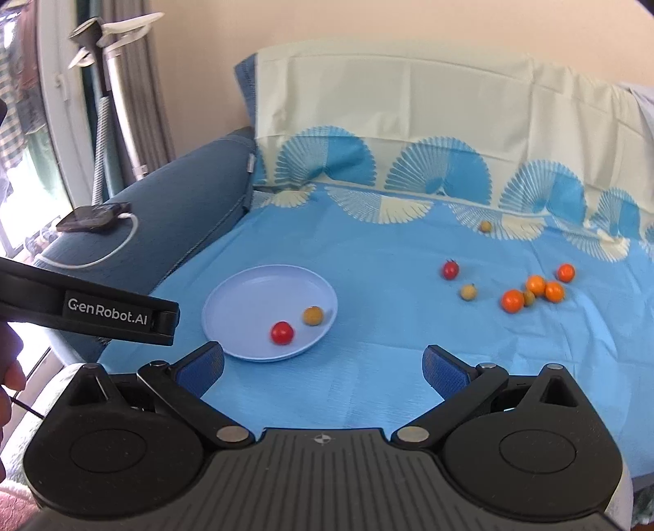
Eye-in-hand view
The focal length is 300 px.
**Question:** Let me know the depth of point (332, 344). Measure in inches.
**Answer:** approx. 15.2 in

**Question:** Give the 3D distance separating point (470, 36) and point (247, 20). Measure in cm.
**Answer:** approx. 63.6 cm

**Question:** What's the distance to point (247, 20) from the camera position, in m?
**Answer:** approx. 0.662 m

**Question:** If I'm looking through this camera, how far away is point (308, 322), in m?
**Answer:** approx. 0.403 m

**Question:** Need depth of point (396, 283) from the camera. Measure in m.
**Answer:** approx. 0.476 m

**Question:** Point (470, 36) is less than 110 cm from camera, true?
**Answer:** yes

